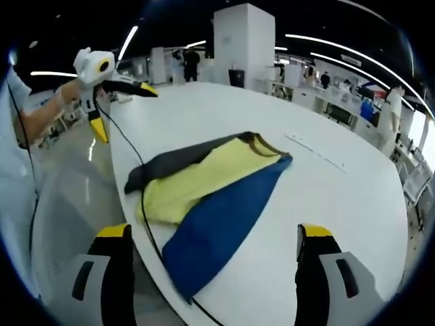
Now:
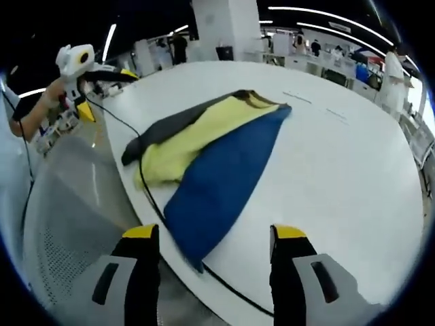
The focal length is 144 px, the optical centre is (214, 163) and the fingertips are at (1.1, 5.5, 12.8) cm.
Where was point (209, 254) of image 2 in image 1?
[199, 292]
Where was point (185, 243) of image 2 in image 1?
[179, 279]
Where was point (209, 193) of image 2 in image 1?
[204, 240]
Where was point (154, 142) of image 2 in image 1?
[157, 177]
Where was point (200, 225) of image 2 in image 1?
[194, 268]
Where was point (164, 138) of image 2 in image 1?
[167, 173]
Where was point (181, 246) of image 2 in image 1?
[174, 281]
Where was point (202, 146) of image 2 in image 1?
[204, 194]
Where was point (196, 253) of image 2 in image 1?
[187, 289]
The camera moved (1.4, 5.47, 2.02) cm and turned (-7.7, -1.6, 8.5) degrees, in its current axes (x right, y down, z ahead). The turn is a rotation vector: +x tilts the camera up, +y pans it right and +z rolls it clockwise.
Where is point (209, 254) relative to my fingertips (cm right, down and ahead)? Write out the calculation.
In image 1: (199, 292)
Lens distortion: too large to triangulate
Estimated depth ≈ 15.2 cm
Right of the camera ≈ -0.6 cm
Down from the camera ≈ 11.2 cm
From the fingertips = (right, down, depth) - fingertips = (-0.6, 11.2, 15.2) - (1.1, 5.5, 12.8) = (-1.7, 5.7, 2.4) cm
Between the fingers? no
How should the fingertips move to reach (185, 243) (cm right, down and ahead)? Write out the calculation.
In image 1: (179, 279)
Lens distortion: too large to triangulate
Estimated depth ≈ 14.6 cm
Right of the camera ≈ -3.3 cm
Down from the camera ≈ 9.3 cm
From the fingertips = (right, down, depth) - fingertips = (-3.3, 9.3, 14.6) - (1.1, 5.5, 12.8) = (-4.4, 3.8, 1.8) cm
Between the fingers? no
